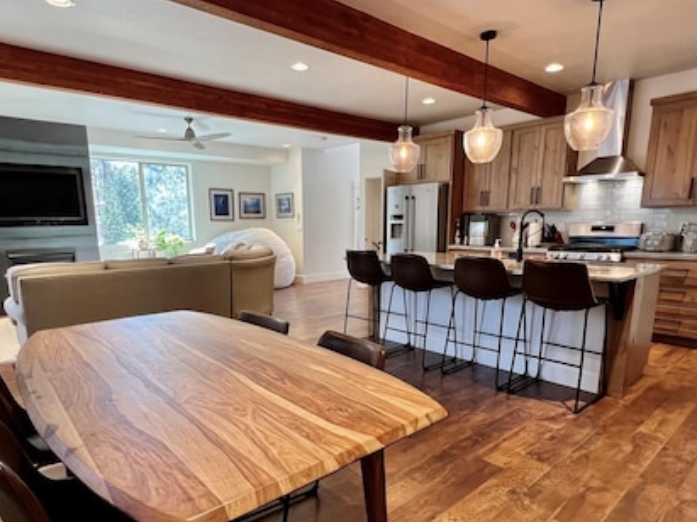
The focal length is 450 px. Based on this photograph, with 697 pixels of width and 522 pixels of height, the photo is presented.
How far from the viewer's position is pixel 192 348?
1.71m

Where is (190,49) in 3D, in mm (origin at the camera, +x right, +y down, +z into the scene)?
(-1281, -1662, 3780)

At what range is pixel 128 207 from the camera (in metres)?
7.94

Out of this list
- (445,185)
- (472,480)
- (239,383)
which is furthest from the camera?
(445,185)

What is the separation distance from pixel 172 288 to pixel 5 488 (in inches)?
136

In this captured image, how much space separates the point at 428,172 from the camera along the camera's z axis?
660 cm

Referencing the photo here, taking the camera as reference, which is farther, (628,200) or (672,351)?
(628,200)

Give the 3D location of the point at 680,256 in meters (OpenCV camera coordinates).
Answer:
(3.08, 0.00, 4.46)

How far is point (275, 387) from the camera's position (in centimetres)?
131

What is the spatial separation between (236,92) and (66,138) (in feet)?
10.5

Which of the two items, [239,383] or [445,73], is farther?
[445,73]

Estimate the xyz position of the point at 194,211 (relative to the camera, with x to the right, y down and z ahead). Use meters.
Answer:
(-2.93, -0.89, 8.52)

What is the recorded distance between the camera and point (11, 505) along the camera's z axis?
0.84 metres

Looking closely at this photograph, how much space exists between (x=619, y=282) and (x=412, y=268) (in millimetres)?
1390

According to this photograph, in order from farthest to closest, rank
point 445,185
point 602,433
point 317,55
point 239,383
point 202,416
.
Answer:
point 445,185
point 317,55
point 602,433
point 239,383
point 202,416

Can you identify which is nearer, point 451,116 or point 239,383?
point 239,383

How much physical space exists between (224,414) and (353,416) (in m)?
0.33

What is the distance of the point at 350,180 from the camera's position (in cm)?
886

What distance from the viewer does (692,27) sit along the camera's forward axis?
3.74m

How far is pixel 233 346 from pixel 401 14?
2693mm

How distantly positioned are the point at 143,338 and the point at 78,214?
576 cm

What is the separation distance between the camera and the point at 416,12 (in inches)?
131

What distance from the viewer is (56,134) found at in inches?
252
